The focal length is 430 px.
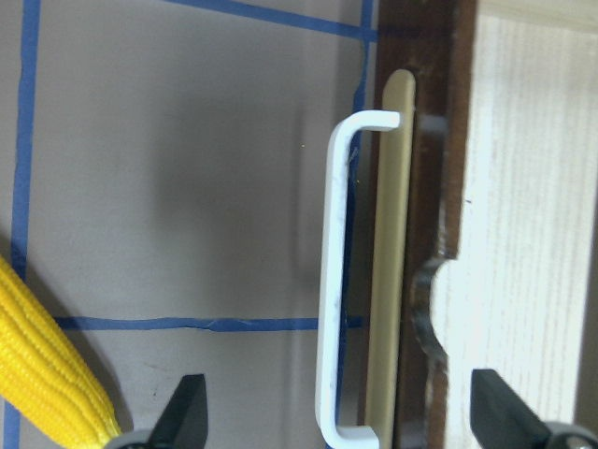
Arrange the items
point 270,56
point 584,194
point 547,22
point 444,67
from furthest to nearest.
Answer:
1. point 270,56
2. point 584,194
3. point 547,22
4. point 444,67

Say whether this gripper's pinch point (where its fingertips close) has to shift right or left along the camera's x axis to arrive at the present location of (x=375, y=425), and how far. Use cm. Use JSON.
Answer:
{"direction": "right", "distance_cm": 2.5}

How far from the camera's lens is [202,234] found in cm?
33.1

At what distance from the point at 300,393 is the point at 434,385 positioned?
0.197m

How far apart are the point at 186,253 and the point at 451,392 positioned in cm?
20.7

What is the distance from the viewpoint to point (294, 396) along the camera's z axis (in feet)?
1.184

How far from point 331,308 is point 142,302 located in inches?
7.01

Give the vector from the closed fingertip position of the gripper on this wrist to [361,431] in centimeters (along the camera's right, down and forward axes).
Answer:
(1.8, 4.8, 6.1)

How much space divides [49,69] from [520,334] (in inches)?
14.04

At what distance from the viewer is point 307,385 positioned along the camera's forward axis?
0.363 m

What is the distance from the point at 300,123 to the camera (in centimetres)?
34.6

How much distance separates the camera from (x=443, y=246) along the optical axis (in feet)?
0.578

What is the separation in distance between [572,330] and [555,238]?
0.210 ft

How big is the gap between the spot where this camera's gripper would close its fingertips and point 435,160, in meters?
0.097

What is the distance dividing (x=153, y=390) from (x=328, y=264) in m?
0.207

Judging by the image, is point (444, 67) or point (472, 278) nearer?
point (444, 67)

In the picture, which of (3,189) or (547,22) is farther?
(3,189)

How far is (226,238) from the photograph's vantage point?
1.103 feet

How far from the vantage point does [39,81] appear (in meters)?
0.293

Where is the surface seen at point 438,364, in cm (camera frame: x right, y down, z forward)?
(5.9, 6.0, 18.8)

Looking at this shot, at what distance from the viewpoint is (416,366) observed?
0.641ft

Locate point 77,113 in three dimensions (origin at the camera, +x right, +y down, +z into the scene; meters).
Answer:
(-0.156, -0.078, 0.301)

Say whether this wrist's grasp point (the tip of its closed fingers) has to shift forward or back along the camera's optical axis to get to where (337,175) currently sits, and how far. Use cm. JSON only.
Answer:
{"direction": "forward", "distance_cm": 3.8}

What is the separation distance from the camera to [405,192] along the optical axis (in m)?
0.198

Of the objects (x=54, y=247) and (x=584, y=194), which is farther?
(x=54, y=247)

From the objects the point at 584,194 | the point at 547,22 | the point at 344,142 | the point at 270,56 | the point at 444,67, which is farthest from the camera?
the point at 270,56

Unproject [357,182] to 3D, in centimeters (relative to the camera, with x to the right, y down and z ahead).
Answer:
(4.7, -3.6, 36.4)
